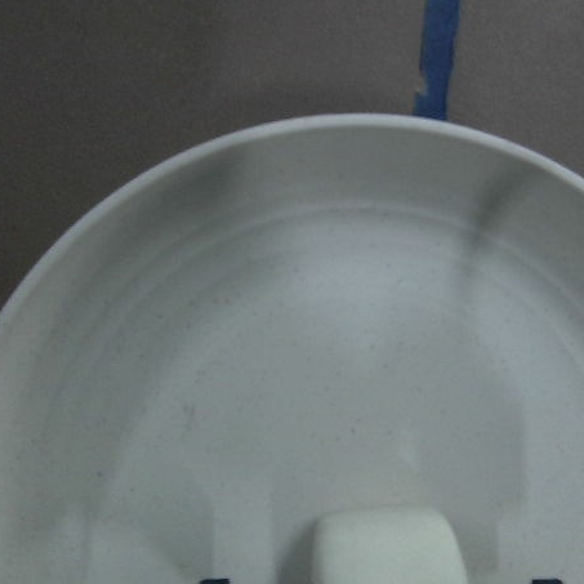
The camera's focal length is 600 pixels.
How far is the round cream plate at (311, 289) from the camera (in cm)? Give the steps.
Real size: about 10.9 cm
Opposite edges: (340, 115), (340, 511)
Size in the image = 511 - 115 = 396 px
Distance = focal length * real size / size in the image = 600 * 10.9 / 396 = 16.5 cm
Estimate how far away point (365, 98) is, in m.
0.172
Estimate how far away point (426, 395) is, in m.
0.172
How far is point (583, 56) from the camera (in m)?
0.175
